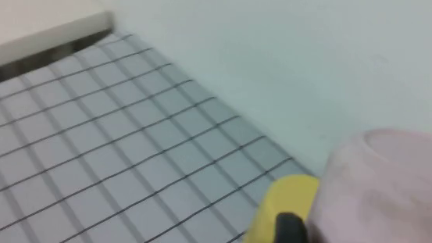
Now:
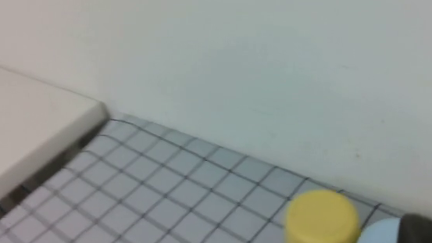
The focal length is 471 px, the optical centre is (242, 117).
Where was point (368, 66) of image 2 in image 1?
[404, 67]
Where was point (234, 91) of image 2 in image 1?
[251, 46]
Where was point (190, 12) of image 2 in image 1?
out of view
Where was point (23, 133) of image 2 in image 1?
[18, 13]
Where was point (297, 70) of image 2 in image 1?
[326, 46]
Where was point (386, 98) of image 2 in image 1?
[408, 106]
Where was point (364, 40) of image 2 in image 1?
[411, 38]
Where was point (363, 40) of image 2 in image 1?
[411, 38]
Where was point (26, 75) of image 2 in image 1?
out of view
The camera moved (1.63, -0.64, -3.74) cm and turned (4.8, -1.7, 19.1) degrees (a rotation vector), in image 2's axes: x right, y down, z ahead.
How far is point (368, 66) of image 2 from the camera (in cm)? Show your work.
Same point in image 1: (404, 67)
Lens distortion: small
Without the rotation = (404, 67) rotated by (-4.8, 1.7, -19.1) degrees = (399, 53)
Shift in x = 399 - 368 = 31 px
Pixels from centre = 399 - 242 = 157 px
Depth = (focal length * move right - pixels from centre * move ahead) / shift = (471 * 1.63 - 157 * (-3.74)) / 31 = (767.73 - (-587.18)) / 31 = 1354.91 / 31 = 43.7 cm
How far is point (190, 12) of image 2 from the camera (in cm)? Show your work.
Same point in image 1: out of view, so can't triangulate
Estimated depth: about 53.4 cm
